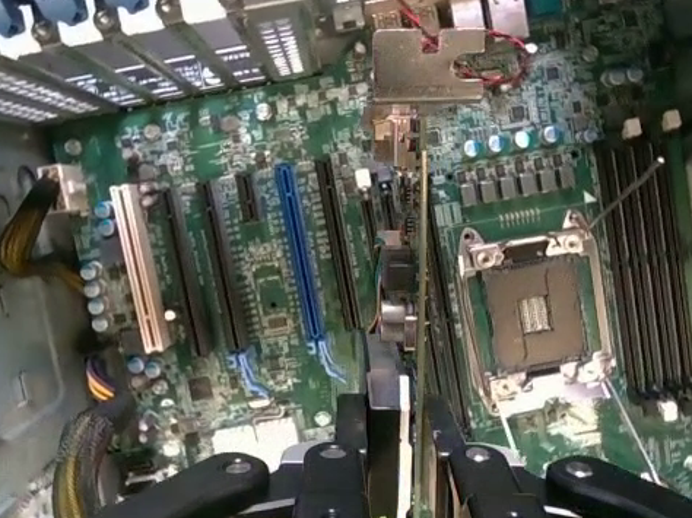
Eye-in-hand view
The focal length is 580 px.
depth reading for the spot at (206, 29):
19.8 centimeters
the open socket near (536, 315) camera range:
30.2 centimeters
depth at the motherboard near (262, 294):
30.2 centimeters
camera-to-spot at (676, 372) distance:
30.5 centimeters
